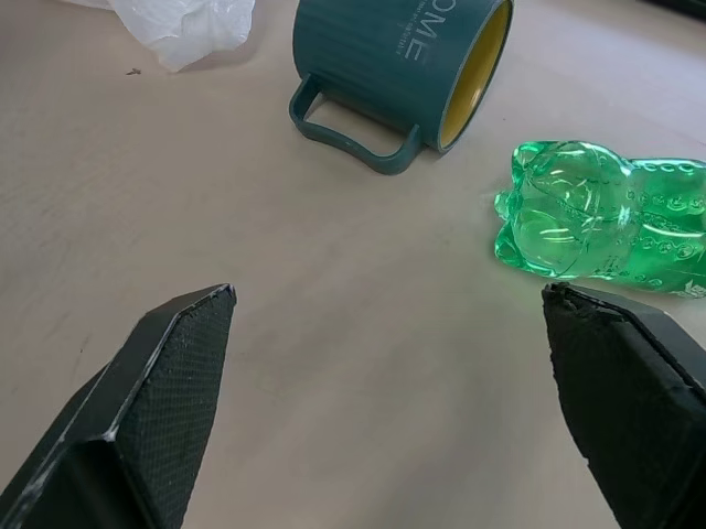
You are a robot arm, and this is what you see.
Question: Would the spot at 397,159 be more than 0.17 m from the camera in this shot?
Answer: Yes.

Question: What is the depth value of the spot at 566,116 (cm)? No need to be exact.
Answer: 25 cm.

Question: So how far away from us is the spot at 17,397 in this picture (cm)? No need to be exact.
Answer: 16 cm.

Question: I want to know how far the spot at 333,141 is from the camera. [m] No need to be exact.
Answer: 0.24 m.

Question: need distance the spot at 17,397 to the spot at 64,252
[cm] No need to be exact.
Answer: 7 cm.

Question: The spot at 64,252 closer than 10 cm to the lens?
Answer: No.

